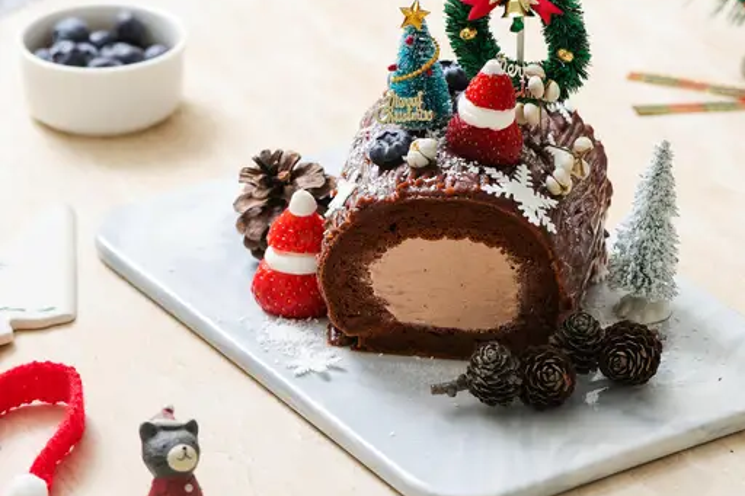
1. Say how far the white ceramic bowl @ (x=104, y=83) is from the cake topper pick @ (x=416, y=77). Roughly is fine. Say it as you would aloud.
Ten inches.
2. I need the actual distance from the strawberry santa figure @ (x=293, y=262) to the chocolate yule log cake @ (x=447, y=186), not the on-screen one. Roughly is fine. Say it as you would aloud.
Three inches.
3. Tell me how far into the scene the cat figurine in santa coat @ (x=178, y=493) sits, measured from the camera. Roughly is fine. Say it as you would aloud.
Thirty-seven inches.
4. Can you tell how far the chocolate yule log cake @ (x=447, y=186) is from the camera? Roughly is fine. Say it as you would aloud.
Forty inches.
5. Need to know if pixel (x=315, y=19) is further from the camera than the strawberry santa figure @ (x=293, y=262).
Yes.
6. I'd like to know which is nearer the camera: the white ceramic bowl @ (x=104, y=83) or the cake topper pick @ (x=416, y=77).
The cake topper pick.
